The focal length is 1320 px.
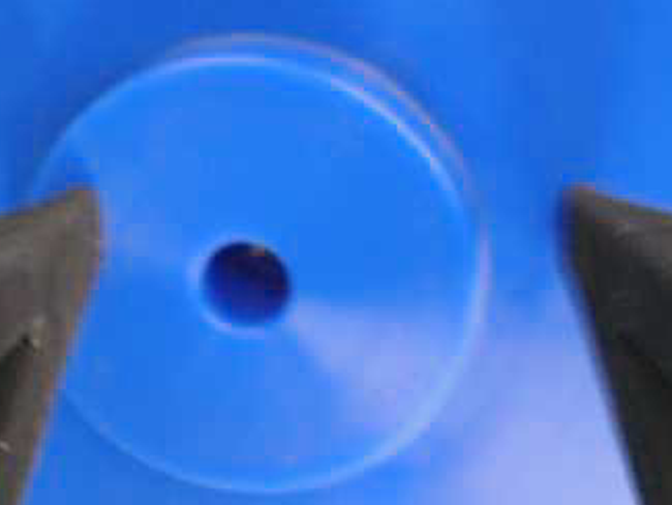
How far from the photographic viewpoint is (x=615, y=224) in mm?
141

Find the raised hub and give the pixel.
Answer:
(263, 284)

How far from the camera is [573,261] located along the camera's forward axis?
162 millimetres

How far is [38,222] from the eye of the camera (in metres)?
0.146

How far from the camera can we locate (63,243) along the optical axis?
0.151 metres

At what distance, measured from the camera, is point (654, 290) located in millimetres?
128

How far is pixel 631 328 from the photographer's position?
139 mm

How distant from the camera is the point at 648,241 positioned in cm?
13.2
